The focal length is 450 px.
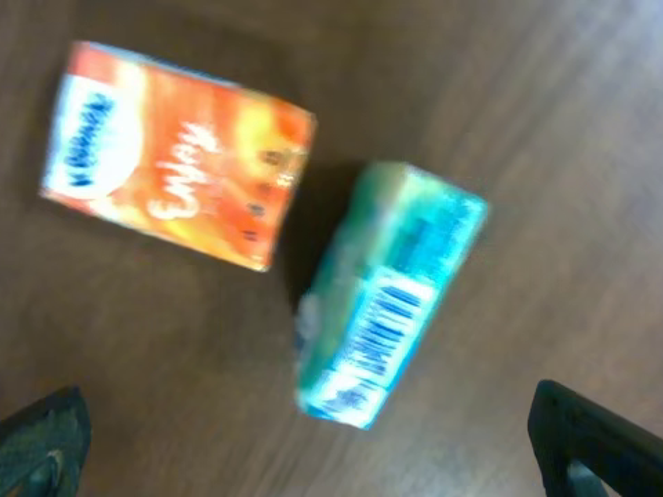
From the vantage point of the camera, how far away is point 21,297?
17.2cm

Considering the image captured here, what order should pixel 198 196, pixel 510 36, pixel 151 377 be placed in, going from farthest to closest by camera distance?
pixel 151 377
pixel 510 36
pixel 198 196

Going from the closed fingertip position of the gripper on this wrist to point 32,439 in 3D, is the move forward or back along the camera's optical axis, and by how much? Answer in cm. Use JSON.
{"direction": "back", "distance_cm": 2.1}

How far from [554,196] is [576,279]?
0.035 meters

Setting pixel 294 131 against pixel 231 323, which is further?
pixel 231 323

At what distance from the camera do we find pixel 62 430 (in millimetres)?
84

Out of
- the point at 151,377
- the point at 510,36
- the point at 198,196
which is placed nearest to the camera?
the point at 198,196

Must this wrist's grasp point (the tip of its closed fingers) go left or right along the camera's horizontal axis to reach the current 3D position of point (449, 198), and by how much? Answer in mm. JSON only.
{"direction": "right", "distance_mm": 35}

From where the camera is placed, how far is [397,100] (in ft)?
0.530

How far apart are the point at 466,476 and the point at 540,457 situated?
121 millimetres

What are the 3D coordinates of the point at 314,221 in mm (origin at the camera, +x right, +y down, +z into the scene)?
(-7, -10, 170)

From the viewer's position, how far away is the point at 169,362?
18.1 centimetres

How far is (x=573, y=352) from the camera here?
0.187 meters

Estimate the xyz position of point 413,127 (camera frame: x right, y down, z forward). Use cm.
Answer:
(3.0, -4.4, 16.4)

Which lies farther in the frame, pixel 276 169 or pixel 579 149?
pixel 579 149

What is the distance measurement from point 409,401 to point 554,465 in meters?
0.104

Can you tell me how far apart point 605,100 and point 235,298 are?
6.12 inches

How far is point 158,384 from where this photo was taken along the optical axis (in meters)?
0.183

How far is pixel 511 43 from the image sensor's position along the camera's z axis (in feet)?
0.521

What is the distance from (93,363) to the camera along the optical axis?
180mm

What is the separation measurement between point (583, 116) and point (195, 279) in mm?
157

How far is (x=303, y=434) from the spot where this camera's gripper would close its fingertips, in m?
0.106

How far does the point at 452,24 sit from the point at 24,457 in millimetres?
169

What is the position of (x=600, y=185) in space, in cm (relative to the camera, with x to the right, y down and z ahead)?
(10.1, -2.4, 17.2)

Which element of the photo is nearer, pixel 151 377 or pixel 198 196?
pixel 198 196

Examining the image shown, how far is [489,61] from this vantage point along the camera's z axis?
0.525 feet

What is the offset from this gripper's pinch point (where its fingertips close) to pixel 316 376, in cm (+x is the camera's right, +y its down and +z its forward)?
(0.1, 0.2, 3.2)
